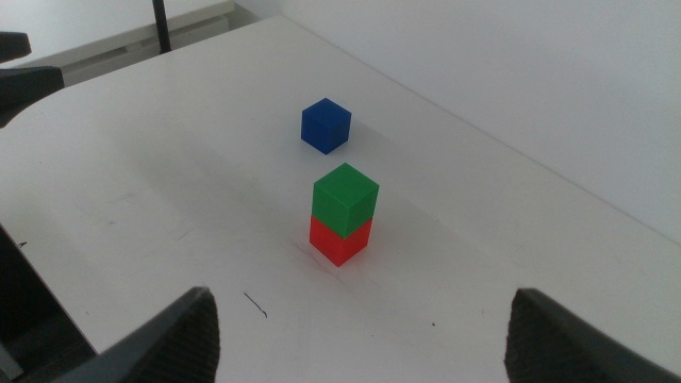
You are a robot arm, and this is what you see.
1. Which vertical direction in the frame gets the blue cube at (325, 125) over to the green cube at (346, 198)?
down
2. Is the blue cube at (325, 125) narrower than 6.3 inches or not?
Yep
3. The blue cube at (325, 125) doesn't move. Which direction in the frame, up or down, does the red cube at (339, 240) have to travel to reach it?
up
